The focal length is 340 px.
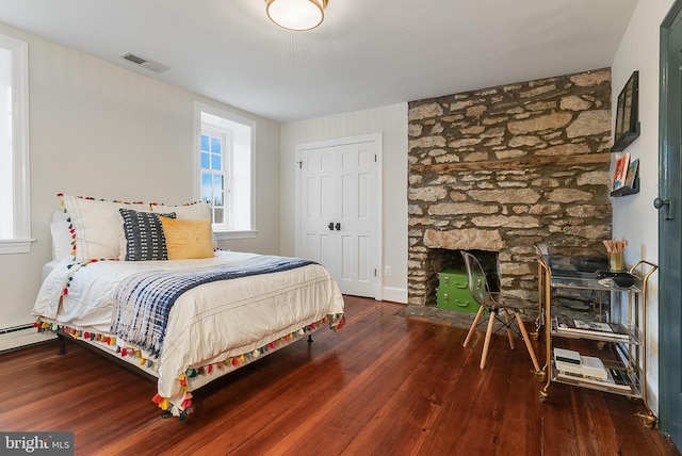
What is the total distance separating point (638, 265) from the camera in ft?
6.76

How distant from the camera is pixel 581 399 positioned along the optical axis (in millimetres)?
1972

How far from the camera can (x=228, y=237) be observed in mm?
4211

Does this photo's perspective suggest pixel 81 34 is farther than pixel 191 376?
Yes

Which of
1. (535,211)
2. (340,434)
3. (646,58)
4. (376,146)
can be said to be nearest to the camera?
(340,434)

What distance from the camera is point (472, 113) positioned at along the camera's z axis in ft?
12.0

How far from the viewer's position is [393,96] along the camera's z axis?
386cm

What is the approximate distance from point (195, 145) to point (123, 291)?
2319 mm

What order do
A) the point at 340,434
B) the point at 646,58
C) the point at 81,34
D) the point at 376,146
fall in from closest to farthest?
the point at 340,434, the point at 646,58, the point at 81,34, the point at 376,146

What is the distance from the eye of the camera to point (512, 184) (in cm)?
349

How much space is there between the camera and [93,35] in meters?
2.59

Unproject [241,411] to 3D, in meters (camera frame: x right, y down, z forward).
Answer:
(-0.54, 0.99, 1.80)

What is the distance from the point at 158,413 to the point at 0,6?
9.29 feet

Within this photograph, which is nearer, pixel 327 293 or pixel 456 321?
pixel 327 293

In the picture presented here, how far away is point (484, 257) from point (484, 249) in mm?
569

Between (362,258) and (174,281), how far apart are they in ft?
9.39

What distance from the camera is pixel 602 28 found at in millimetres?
2432

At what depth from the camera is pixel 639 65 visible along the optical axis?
2150mm

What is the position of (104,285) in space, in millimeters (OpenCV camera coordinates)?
(-1437, 347, 2039)

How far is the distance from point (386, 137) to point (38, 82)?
3.34 m

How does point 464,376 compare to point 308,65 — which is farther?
point 308,65

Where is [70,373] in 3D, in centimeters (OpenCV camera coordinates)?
(-177, 96, 220)

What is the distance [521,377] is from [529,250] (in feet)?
5.27
